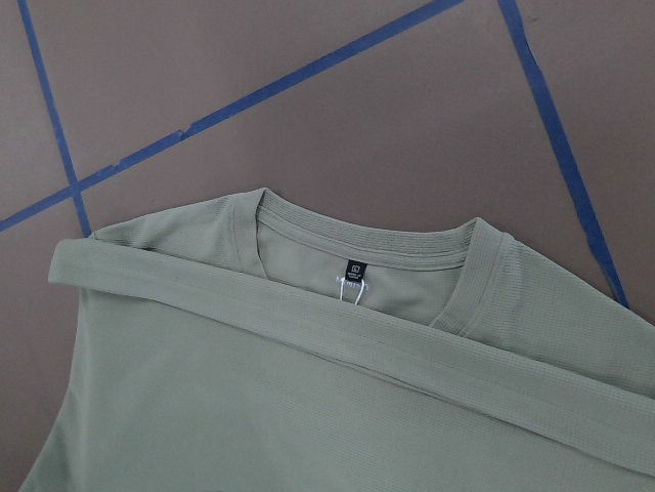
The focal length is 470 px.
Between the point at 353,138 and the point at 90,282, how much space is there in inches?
10.30

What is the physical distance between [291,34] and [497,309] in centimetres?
25.5

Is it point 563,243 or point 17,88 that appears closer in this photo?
point 563,243

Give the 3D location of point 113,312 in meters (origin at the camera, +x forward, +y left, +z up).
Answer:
(0.422, 0.192, -0.060)

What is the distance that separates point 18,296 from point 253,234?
0.26m

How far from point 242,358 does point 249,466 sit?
0.09m

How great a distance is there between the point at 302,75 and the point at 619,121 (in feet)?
0.72

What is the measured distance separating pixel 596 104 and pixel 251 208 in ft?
0.82

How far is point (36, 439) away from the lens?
45.8 centimetres

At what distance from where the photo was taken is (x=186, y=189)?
0.40m

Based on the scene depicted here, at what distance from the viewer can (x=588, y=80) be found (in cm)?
29.9

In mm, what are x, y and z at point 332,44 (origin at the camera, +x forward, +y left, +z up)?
(355, -2, 150)

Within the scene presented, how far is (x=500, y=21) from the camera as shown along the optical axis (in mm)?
316

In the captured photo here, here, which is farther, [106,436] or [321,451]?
[106,436]

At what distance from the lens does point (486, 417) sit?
32.1 cm

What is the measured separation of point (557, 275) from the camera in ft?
1.00

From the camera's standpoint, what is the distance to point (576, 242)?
303 millimetres

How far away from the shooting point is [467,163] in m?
0.32

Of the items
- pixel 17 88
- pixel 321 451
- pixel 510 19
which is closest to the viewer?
pixel 510 19

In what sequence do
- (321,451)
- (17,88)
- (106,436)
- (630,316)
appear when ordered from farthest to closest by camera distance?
1. (17,88)
2. (106,436)
3. (321,451)
4. (630,316)

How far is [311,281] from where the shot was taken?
0.36m

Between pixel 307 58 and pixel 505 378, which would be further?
pixel 307 58

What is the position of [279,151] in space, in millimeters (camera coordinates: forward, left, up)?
(370, 38, 73)
